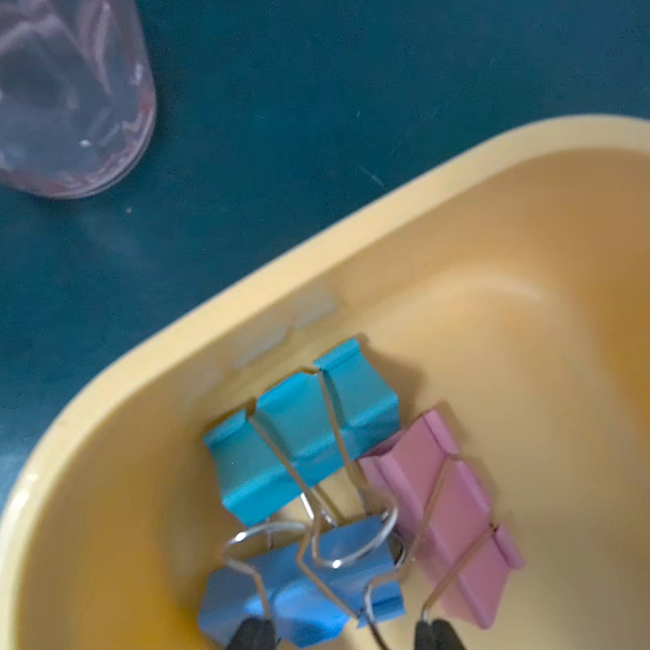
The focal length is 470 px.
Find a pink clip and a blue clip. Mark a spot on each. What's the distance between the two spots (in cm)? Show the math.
Pink clip: at (402, 466), depth ≈ 12.6 cm
Blue clip: at (257, 484), depth ≈ 12.4 cm
Difference in the image plane ≈ 3.8 cm
Depth difference = 12.6 − 12.4 = 0.2 cm
Distance = √(difference in the image plane² + depth difference²) = √(3.8² + 0.2²) = 3.8 cm
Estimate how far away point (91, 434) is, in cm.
7.9
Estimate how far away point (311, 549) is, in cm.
12.8
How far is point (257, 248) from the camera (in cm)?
14.7
